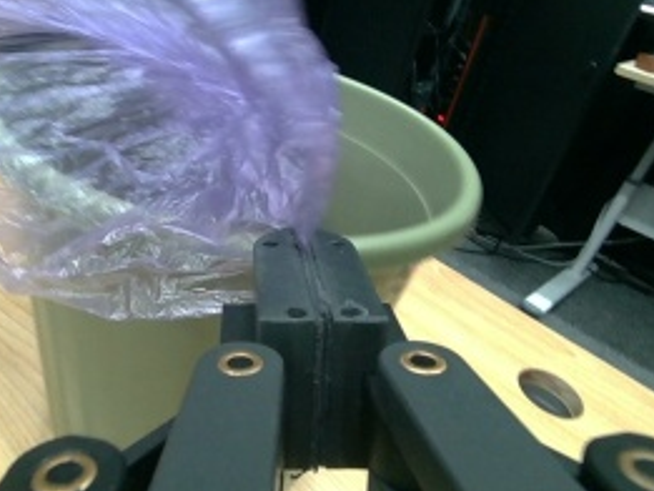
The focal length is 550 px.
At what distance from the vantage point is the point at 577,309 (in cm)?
184.4

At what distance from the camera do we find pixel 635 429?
0.448 meters

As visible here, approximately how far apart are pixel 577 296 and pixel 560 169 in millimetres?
446

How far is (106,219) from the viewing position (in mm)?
137

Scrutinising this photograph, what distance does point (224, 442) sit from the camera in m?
0.056

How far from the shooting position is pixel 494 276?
188.4 cm

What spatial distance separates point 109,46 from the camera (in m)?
0.144

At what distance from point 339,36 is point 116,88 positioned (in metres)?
1.574

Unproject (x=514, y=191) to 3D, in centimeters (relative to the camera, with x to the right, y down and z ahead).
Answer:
(59.9, -17.6, 185.9)

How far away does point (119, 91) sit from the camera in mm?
145

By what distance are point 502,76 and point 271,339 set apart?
79.54 inches

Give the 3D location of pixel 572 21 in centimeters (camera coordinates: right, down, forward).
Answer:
(69.4, -64.4, 164.4)

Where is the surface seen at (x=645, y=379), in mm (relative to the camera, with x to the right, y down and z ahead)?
(861, 366, 1630)

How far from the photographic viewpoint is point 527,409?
432 mm

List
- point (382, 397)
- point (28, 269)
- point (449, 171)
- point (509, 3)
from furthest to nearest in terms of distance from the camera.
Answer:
1. point (509, 3)
2. point (449, 171)
3. point (28, 269)
4. point (382, 397)

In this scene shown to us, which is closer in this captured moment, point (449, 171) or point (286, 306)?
point (286, 306)

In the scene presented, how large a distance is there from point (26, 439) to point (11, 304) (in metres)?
0.118

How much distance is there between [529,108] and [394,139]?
1.644 metres

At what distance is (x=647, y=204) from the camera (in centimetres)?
182.8

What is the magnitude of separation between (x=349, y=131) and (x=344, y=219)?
2.04 inches

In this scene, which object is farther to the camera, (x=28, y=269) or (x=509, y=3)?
(x=509, y=3)

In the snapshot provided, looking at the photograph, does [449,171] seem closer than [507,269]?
Yes

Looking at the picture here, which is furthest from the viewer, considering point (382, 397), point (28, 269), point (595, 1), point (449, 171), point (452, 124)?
point (452, 124)
